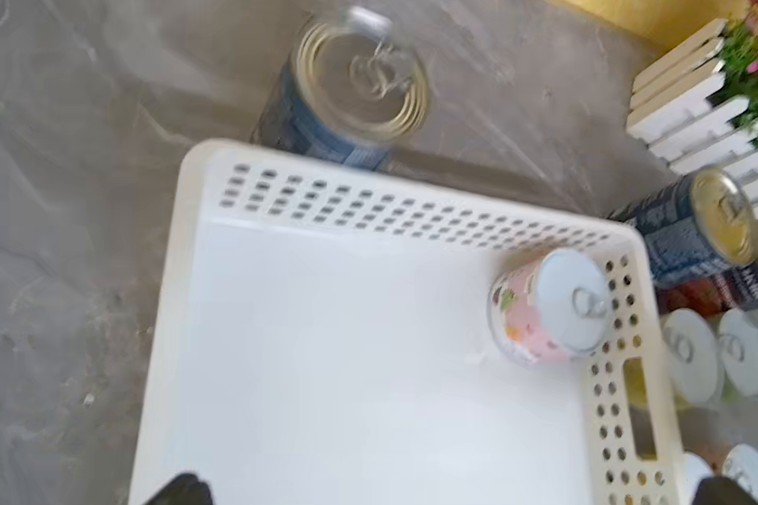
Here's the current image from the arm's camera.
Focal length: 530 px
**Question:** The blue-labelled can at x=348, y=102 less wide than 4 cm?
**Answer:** No

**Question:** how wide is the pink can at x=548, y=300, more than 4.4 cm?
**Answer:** Yes

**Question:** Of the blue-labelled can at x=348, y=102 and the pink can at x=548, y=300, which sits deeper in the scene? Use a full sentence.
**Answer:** When the blue-labelled can at x=348, y=102 and the pink can at x=548, y=300 are compared by camera distance, the farther is the pink can.

